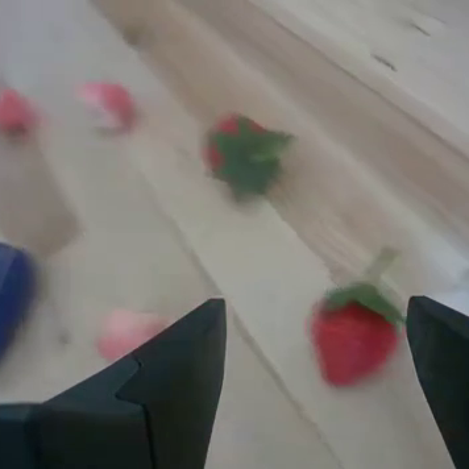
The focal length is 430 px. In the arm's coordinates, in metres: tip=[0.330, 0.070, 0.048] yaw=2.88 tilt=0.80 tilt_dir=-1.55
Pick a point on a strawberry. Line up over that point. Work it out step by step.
Strawberry: at (355, 335)
Spot straight below the gripper: (344, 342)
Offset right in the image ≈ 0.005 m
Offset up in the image ≈ 0.002 m
Image right, in the arm's axes = (cos(yaw), sin(yaw)) = (cos(2.88), sin(2.88)) = (-0.966, 0.259)
Image up, in the arm's axes = (-sin(yaw), cos(yaw)) = (-0.259, -0.966)
Move = offset right × image right + offset up × image up = 0.005 × (-0.966, 0.259) + 0.002 × (-0.259, -0.966) = (-0.005, -0.001) m
New position = tip + move = (0.330, 0.070) + (-0.005, -0.001) = (0.325, 0.069) m
Distance to move = √((-0.005)² + (-0.001)²) = 0.005 m
Lined up before the move (within 0.02 m)? 0.005 < 0.02, so yes
